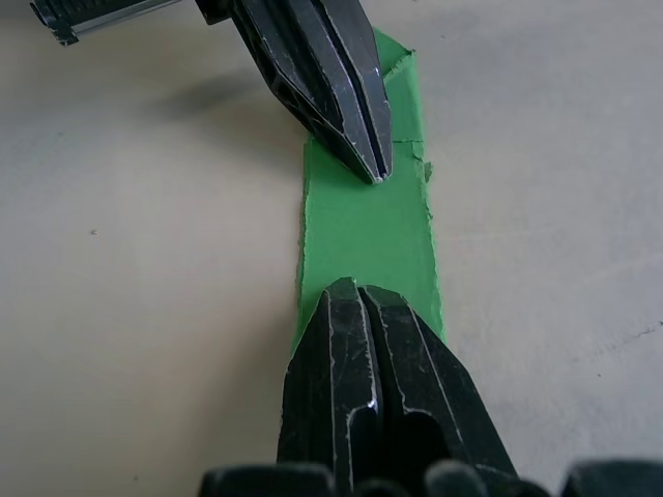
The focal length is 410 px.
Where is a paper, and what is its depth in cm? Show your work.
Position in the image: (369, 234)
Opposite edges: (304, 194), (429, 184)
Size in the image = sqrt((429 - 304)**2 + (194 - 184)**2) = 125 px
Actual size ~ 3.9 cm
Depth = focal length * actual size / size in the image = 410 * 3.9 / 125 = 12.8 cm
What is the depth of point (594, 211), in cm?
12.2
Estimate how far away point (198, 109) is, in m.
0.145
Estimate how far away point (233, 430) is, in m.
0.095
